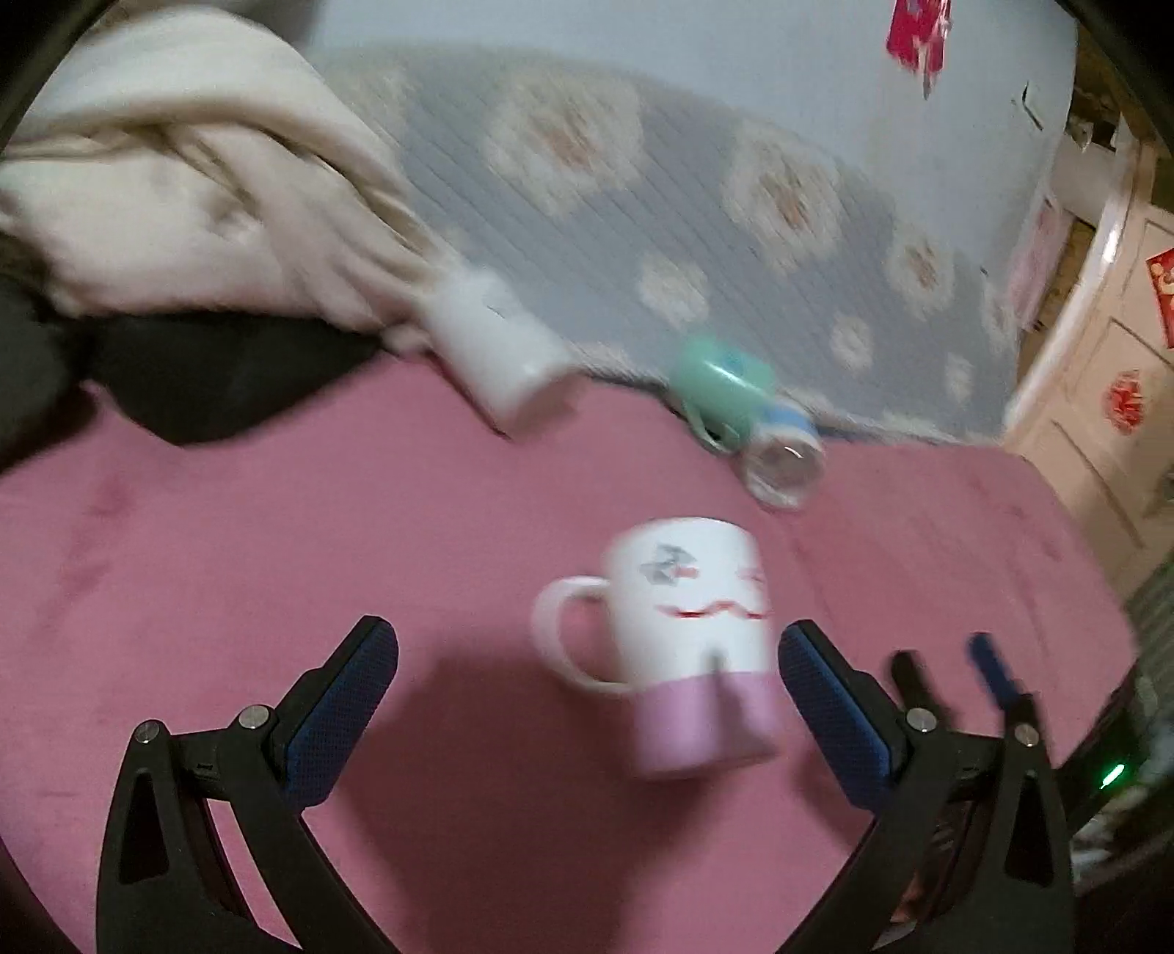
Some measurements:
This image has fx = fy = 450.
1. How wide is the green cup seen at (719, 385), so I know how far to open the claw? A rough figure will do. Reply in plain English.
I'd say 9 centimeters.
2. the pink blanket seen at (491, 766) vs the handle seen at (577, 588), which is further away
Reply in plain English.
The handle, I'd say.
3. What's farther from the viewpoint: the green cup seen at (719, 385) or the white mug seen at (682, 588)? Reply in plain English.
I think the green cup.
